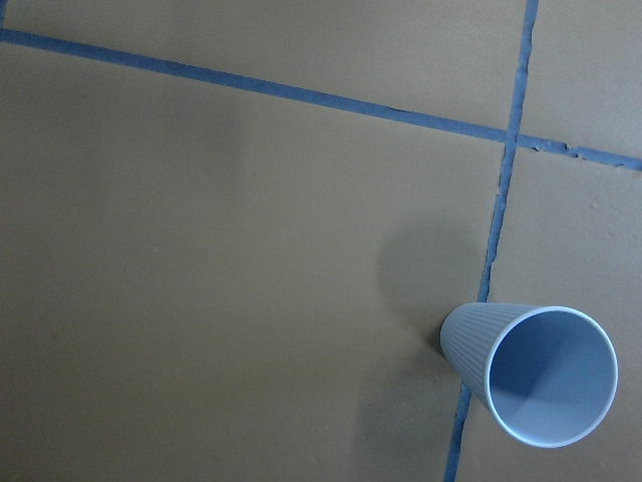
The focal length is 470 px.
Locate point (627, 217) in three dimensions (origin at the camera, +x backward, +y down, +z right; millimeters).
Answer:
(-390, -22, 256)

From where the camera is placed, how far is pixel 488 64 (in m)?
0.374

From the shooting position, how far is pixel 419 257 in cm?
37.2

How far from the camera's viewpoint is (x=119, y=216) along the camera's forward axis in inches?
13.66

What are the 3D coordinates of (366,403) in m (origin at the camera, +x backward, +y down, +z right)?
(-0.370, 0.126, 0.036)

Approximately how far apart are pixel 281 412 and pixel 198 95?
0.820ft

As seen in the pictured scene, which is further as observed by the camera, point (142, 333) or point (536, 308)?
point (142, 333)

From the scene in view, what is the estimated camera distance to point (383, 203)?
36.8 cm

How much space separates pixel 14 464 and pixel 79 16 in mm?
334

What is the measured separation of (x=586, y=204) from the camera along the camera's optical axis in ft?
1.265

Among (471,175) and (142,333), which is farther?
(471,175)

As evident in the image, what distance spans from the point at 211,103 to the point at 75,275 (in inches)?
6.39

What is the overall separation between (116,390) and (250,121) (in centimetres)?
22.6

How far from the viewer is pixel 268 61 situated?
1.168 feet

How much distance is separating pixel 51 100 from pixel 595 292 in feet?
1.483

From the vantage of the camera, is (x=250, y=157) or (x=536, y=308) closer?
(x=536, y=308)

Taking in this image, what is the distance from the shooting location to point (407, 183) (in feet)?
1.211

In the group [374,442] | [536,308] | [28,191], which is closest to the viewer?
[536,308]

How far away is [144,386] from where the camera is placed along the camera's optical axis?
35.1 centimetres

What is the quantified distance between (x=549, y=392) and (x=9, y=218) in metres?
0.400

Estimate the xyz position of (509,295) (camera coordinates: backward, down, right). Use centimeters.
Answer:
(-38.0, 4.2, 15.3)

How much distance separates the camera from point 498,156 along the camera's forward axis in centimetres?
37.7

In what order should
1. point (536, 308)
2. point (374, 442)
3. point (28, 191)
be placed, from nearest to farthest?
1. point (536, 308)
2. point (28, 191)
3. point (374, 442)
